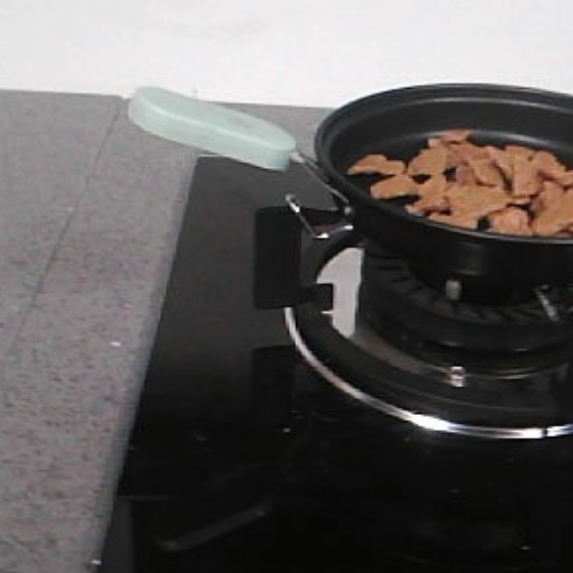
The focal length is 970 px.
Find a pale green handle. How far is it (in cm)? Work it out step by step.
Location: (173, 115)
Edge pixels: (129, 102), (294, 152)
Size in pixels = √((294 - 129)² + (152 - 102)²) = 172 px
Actual size ≈ 6.4 cm
Depth = focal length · actual size / size in pixels = 970 · 6.4 / 172 = 36.1 cm
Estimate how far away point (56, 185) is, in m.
0.559
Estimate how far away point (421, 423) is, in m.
0.387
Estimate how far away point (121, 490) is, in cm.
35.4
